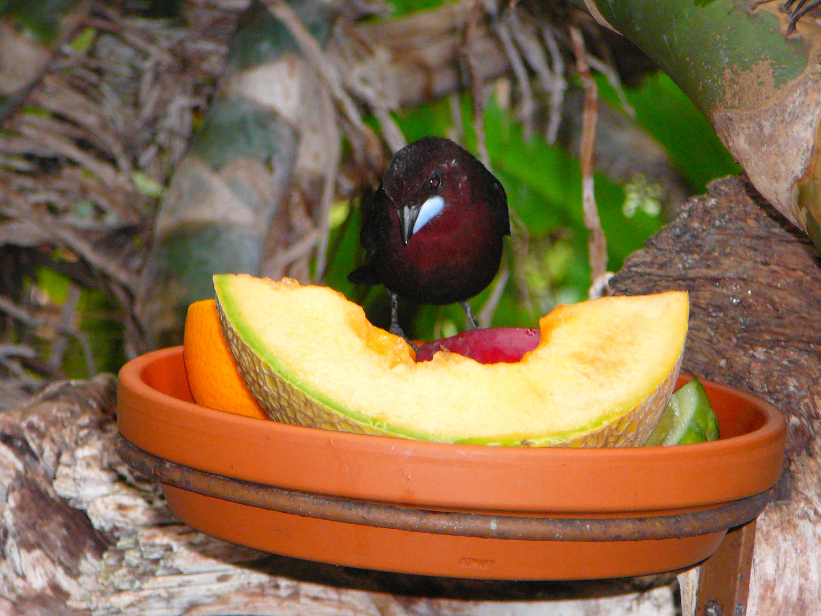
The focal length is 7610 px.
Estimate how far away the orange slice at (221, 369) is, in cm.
272.0
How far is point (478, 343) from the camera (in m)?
2.727
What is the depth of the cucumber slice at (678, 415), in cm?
271.8
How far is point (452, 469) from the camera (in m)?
2.272
